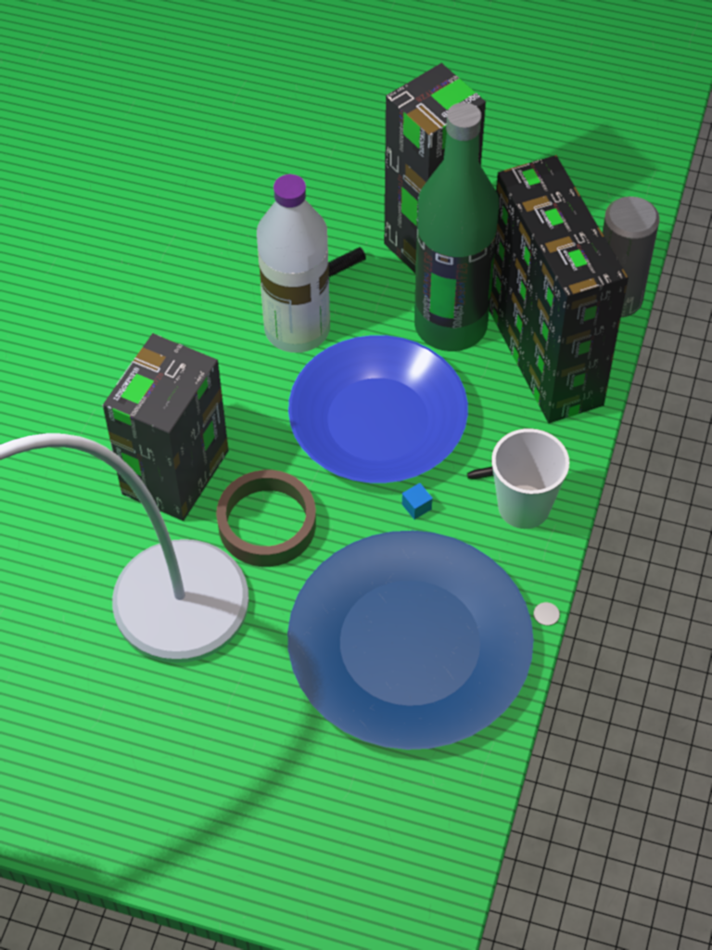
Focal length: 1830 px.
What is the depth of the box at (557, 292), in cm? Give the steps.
Physical size ≈ 23.4 cm
Edge pixels: (497, 177), (607, 387)
Size in pixels = √((607 − 497)² + (387 − 177)²) = 237 px
Distance from the camera = focal length × physical size ÷ size in pixels = 1830 × 23.4 ÷ 237 = 180.7 cm
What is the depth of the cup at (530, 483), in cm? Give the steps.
Physical size ≈ 9.7 cm
Edge pixels: (530, 429), (530, 528)
Size in pixels = 528 − 429 = 99 px
Distance from the camera = focal length × physical size ÷ size in pixels = 1830 × 9.7 ÷ 99 = 179.3 cm
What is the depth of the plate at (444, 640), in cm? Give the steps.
Physical size ≈ 22.2 cm
Edge pixels: (287, 640), (532, 640)
Size in pixels = 532 − 287 = 245 px
Distance from the camera = focal length × physical size ÷ size in pixels = 1830 × 22.2 ÷ 245 = 165.8 cm
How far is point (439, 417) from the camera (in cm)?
180.0
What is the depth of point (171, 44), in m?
2.09
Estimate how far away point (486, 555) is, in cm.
170.9
